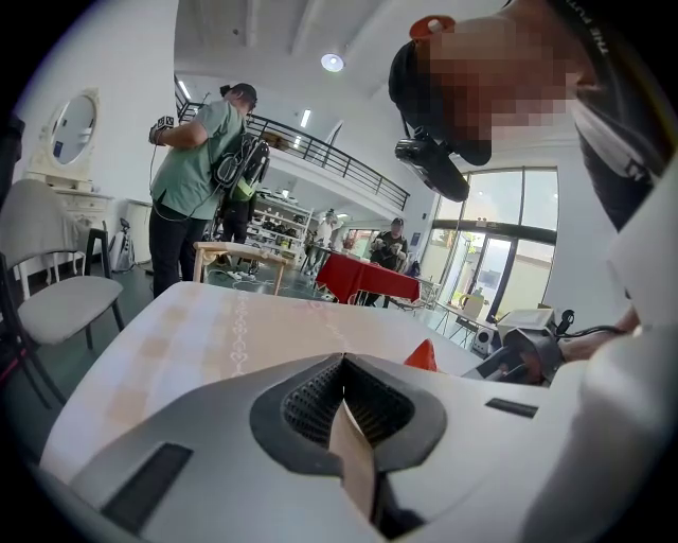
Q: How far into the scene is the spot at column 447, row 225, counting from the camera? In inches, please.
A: 162.9 inches
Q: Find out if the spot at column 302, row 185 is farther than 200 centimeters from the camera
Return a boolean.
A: True
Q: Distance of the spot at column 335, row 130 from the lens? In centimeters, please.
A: 465.9 centimeters
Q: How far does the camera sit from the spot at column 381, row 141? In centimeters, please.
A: 453.2 centimeters
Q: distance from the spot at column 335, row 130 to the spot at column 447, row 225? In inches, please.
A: 197.2 inches
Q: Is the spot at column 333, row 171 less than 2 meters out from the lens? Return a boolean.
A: False
